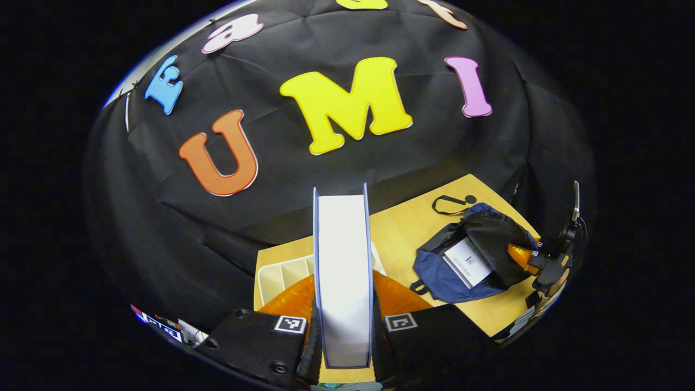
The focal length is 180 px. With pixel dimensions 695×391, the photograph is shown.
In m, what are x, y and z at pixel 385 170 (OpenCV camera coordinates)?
(0.138, -0.115, 0.588)

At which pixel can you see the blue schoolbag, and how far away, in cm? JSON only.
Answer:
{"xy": [444, 271], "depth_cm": 39.7}

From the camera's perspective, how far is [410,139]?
531 mm

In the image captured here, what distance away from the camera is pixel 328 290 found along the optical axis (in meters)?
0.100

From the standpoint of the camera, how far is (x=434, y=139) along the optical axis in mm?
544

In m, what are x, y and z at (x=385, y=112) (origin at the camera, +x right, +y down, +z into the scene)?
(0.120, -0.300, 0.457)

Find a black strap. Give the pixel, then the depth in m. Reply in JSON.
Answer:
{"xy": [450, 203], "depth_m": 0.619}

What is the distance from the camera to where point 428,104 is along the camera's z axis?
46.1 centimetres

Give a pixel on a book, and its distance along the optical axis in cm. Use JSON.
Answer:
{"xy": [343, 256], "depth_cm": 11.1}

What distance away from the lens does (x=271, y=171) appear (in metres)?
0.516

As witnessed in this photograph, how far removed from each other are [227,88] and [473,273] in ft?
3.062

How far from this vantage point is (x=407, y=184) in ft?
2.116

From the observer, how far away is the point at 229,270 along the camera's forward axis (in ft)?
2.295

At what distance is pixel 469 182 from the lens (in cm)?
66.3

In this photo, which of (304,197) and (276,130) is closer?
(276,130)

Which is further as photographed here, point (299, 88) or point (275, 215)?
point (275, 215)

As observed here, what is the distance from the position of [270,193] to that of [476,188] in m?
0.852

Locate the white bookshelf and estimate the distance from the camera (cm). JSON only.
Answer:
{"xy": [282, 271], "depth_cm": 41.4}

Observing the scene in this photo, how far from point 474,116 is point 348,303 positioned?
737mm

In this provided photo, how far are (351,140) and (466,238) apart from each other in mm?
498
